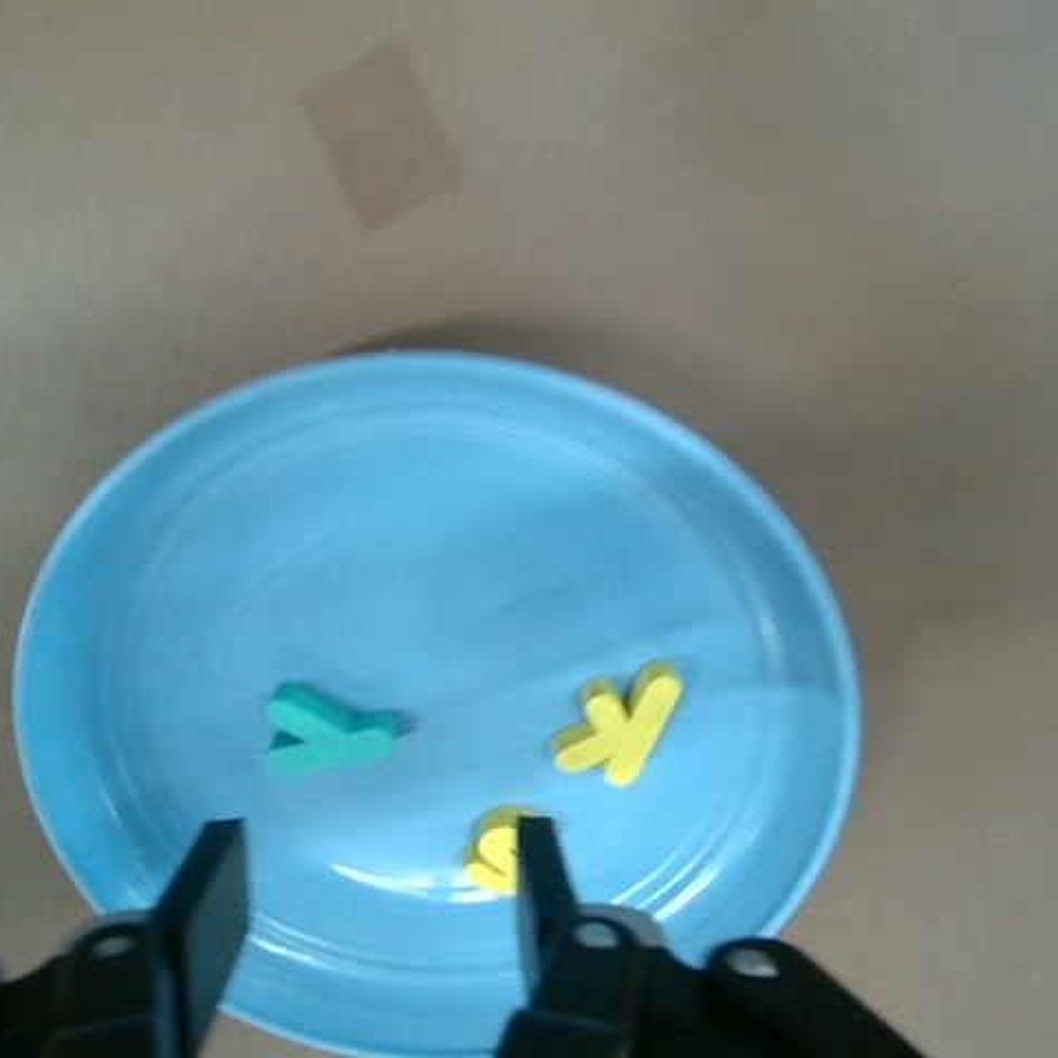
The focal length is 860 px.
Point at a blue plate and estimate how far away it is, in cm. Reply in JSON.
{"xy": [439, 538], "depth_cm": 20.1}
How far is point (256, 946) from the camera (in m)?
0.241
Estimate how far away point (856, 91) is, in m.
0.166
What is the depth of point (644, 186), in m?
0.174
